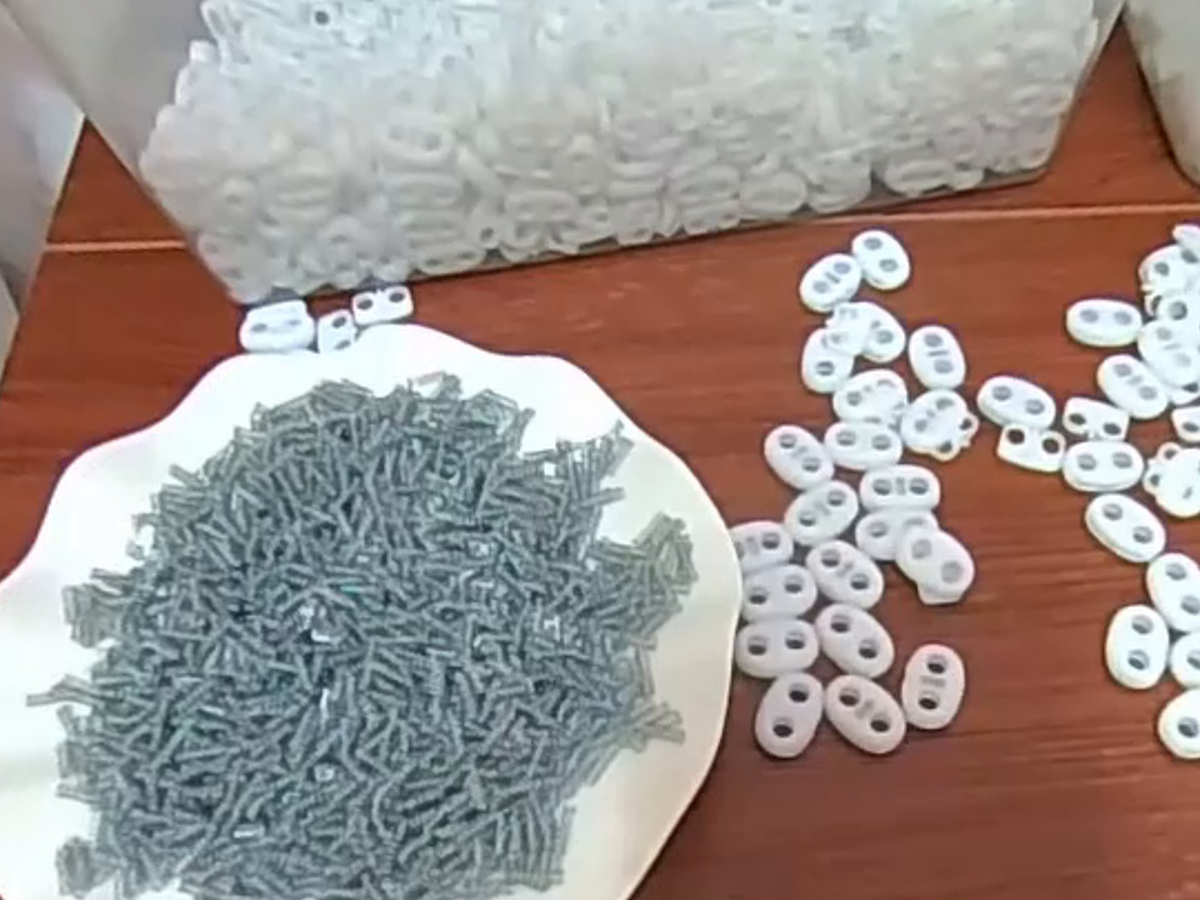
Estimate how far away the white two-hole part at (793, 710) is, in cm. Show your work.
Opposite edges: (790, 672), (790, 759)
True size: about 2.2 cm
Size in the image = 759 - 672 = 87 px
Focal length: about 1250 px
Distance from the camera = focal length * true size / size in the image = 1250 * 2.2 / 87 = 31.6 cm
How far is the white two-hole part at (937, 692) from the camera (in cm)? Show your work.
Opposite edges: (933, 644), (933, 731)
True size: about 2.3 cm
Size in the image = 731 - 644 = 87 px
Distance from the camera = focal length * true size / size in the image = 1250 * 2.3 / 87 = 33.0 cm
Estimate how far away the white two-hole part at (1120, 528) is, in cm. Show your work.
Opposite edges: (1089, 501), (1163, 552)
True size: about 2.5 cm
Size in the image = sqrt((1163 - 1089)^2 + (552 - 501)^2) = 90 px
Distance from the camera = focal length * true size / size in the image = 1250 * 2.5 / 90 = 34.7 cm
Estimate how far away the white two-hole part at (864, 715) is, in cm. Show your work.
Opposite edges: (824, 714), (904, 714)
True size: about 2.1 cm
Size in the image = 904 - 824 = 80 px
Distance from the camera = focal length * true size / size in the image = 1250 * 2.1 / 80 = 32.8 cm
